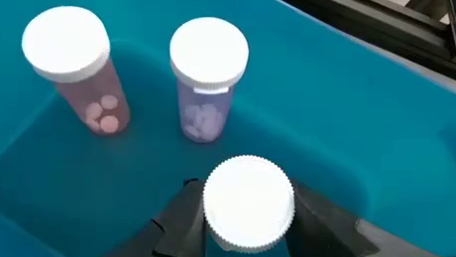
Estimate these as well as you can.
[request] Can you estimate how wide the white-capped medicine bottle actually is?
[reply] 1.0 in.
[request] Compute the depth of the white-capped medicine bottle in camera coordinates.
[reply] 3.5 in.
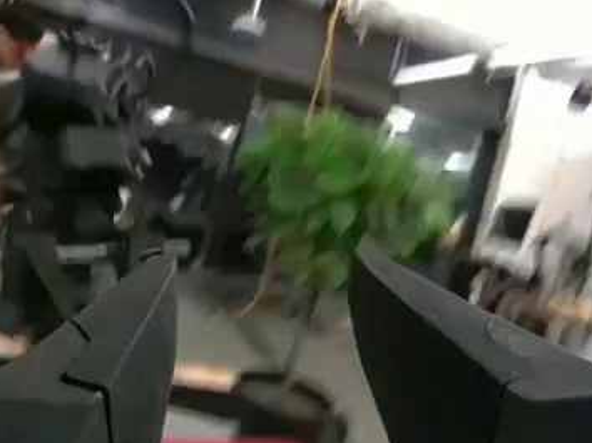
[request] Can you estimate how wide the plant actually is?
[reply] 7.0 in.
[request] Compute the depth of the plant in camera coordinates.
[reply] 19.9 in.
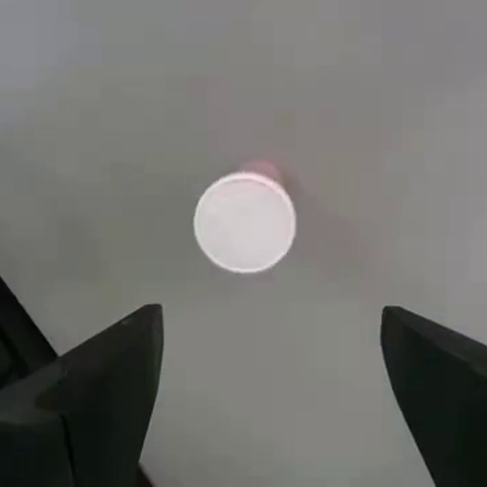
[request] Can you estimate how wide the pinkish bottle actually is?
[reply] 1.2 in.
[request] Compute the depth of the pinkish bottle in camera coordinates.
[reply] 5.0 in.
